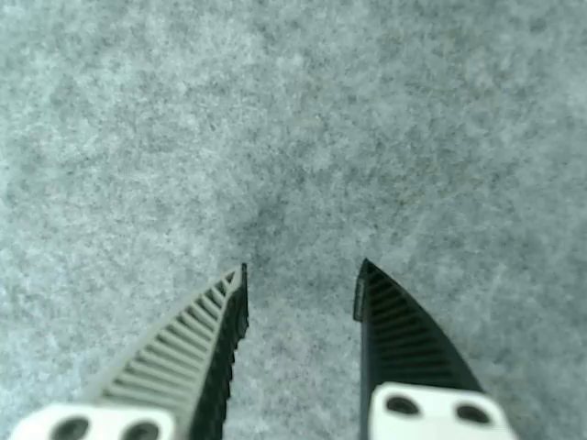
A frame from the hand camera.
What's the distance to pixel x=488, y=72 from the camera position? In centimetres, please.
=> I'd estimate 12.2 centimeters.
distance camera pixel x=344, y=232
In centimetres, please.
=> Pixel x=344, y=232 sits about 12.7 centimeters away.
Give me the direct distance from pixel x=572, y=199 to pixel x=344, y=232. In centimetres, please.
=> Roughly 7.1 centimeters in a straight line.
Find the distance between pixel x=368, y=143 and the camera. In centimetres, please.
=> That's 12.5 centimeters.
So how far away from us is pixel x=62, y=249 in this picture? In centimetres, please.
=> Roughly 12.7 centimeters.
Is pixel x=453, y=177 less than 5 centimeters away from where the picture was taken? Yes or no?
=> No
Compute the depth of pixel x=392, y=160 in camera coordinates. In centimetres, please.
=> That's 12.5 centimeters.
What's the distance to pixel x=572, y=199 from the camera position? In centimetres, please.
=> 12.8 centimeters or so.
